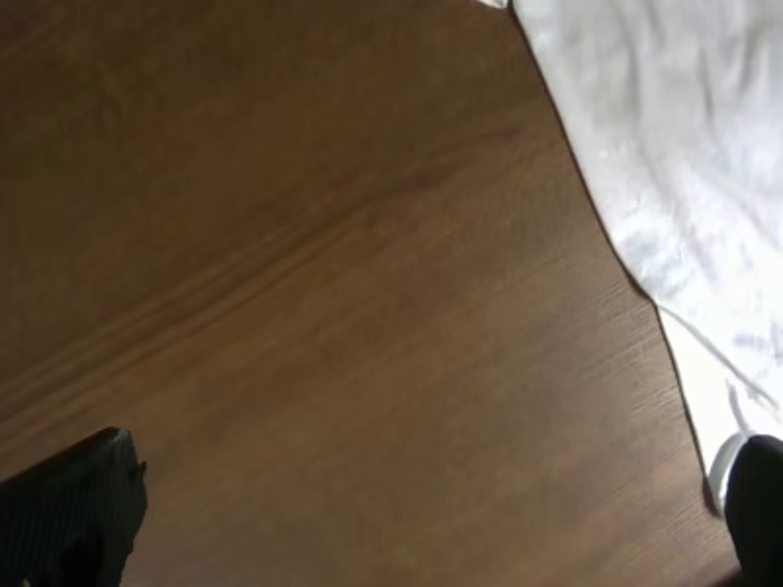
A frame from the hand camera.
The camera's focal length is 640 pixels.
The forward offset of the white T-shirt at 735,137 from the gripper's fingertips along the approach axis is 28.1 cm.
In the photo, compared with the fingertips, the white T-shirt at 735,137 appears higher.
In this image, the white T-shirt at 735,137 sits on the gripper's right.
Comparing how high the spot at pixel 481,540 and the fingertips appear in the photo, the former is lower.
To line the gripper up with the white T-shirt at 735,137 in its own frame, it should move 16.9 cm right and 3.0 cm down.
